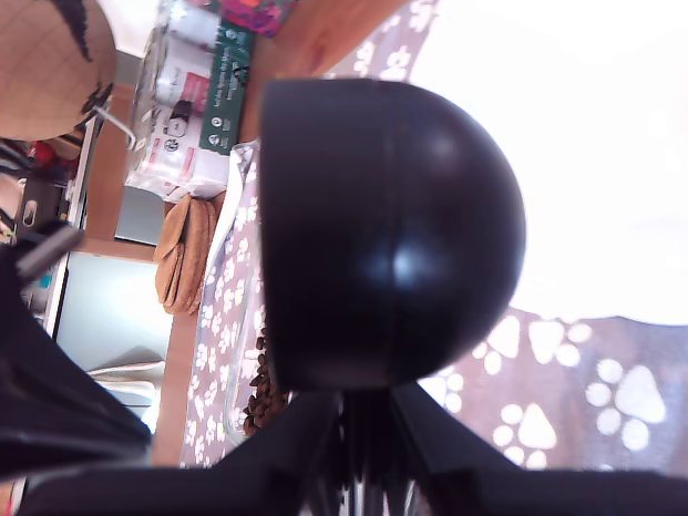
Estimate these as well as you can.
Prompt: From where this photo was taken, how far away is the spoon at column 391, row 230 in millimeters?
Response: 60 mm.

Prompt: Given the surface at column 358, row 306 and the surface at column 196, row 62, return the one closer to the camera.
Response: The surface at column 358, row 306.

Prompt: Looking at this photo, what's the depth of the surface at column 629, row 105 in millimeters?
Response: 217 mm.

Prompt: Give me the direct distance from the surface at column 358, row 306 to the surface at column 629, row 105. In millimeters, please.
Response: 211 mm.

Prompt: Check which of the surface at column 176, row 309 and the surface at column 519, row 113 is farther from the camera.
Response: The surface at column 176, row 309.

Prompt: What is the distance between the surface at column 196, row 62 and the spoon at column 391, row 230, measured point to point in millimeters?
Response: 748 mm.

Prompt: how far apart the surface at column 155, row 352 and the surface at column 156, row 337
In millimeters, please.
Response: 62 mm.

